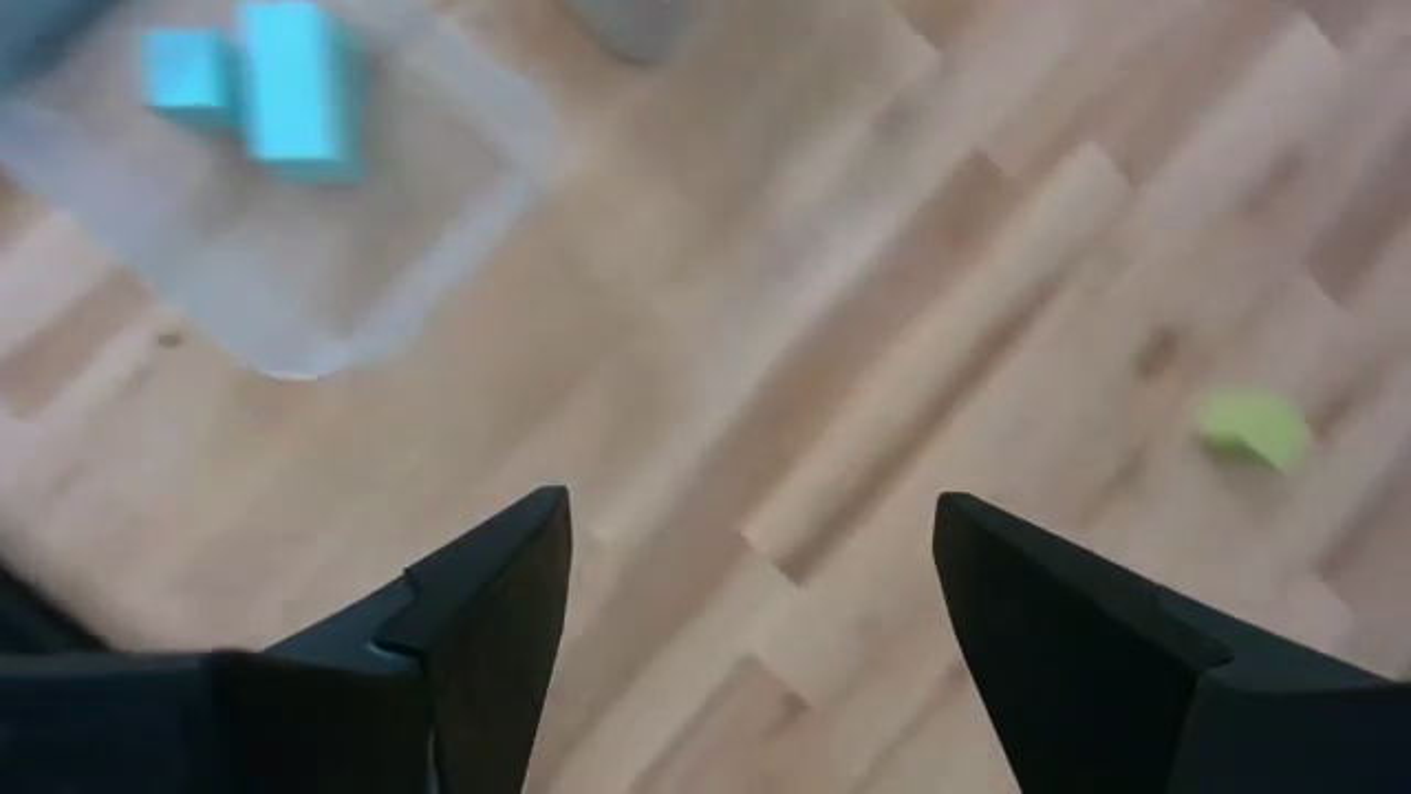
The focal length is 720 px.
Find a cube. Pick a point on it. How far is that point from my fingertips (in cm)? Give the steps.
Where the fingertips would meet: pixel (776, 528), depth ≈ 11.0 cm
Cube: pixel (305, 80), depth ≈ 26.9 cm
Forward = object depth - fingertip depth = 26.9 - 11.0 = 15.9 cm
Right of the fingertips ≈ -16.4 cm
Down from the fingertips ≈ -14.2 cm
Total distance = √(forward² + right² + down²) = √(15.9² + (-16.4)² + (-14.2)²) = 26.9 cm
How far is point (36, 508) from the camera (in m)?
0.298
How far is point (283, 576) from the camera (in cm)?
31.4
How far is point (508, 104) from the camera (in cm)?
32.7
